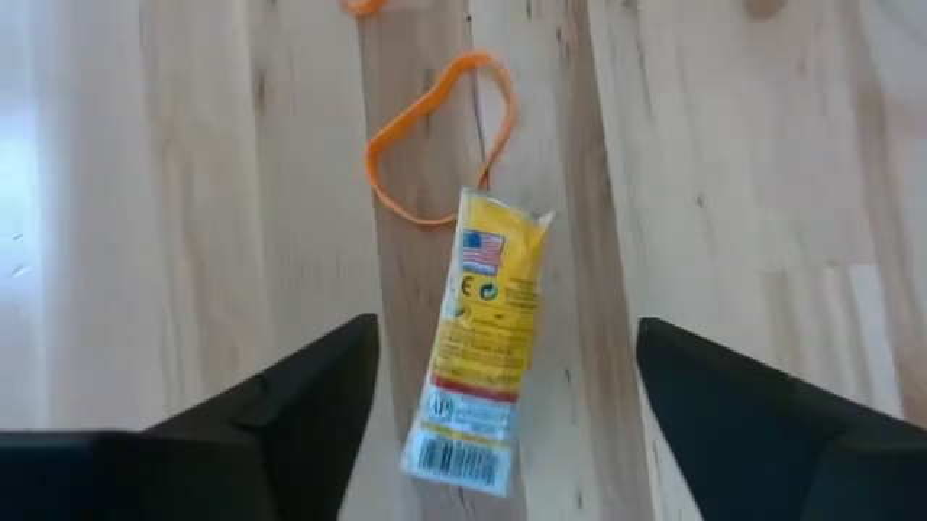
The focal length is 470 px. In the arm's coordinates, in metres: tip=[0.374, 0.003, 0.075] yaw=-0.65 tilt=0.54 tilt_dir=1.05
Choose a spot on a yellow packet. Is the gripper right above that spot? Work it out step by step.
Yellow packet: pixel (458, 453)
Spot straight below the gripper: (509, 348)
Gap right in the picture: about -0.016 m
Gap up in the picture: about -0.034 m
Picture right, in the arm's axes = (cos(yaw), sin(yaw)) = (cos(-0.65), sin(-0.65)) = (0.796, -0.605)
Picture up, in the arm's axes = (-sin(yaw), cos(yaw)) = (0.605, 0.796)
Move = gap right * picture right + gap up * picture up = -0.016 * (0.796, -0.605) + (-0.034) * (0.605, 0.796) = (-0.033, -0.017) m
New position = tip + move = (0.374, 0.003) + (-0.033, -0.017) = (0.341, -0.014) m
Length of the move = sqrt((-0.033)^2 + (-0.017)^2) = 0.037 m
Lined up (within 0.02 m)? 0.037 >= 0.02, so no
